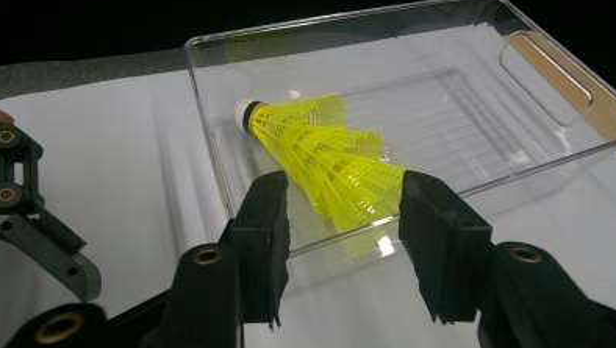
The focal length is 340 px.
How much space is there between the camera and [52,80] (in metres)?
0.908

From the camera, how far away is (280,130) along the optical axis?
22.6 cm

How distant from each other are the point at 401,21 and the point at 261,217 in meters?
0.252

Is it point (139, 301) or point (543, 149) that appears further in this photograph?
point (543, 149)

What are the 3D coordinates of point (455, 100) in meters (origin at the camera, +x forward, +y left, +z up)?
(0.317, -0.139, 0.069)

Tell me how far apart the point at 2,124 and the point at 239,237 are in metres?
0.130

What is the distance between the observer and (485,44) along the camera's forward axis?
317 millimetres

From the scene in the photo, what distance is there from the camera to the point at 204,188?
0.247 m

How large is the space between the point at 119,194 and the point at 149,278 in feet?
0.221

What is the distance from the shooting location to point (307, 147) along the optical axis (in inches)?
8.38

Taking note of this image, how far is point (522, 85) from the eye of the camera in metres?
0.333

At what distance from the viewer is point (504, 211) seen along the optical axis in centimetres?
25.2

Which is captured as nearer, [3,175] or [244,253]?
[244,253]

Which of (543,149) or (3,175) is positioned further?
(543,149)

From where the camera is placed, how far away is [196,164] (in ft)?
0.844

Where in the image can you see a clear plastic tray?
(344,17)

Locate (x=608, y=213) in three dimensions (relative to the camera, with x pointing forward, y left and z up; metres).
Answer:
(0.259, -0.236, -0.031)

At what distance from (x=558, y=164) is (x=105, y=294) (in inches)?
10.66
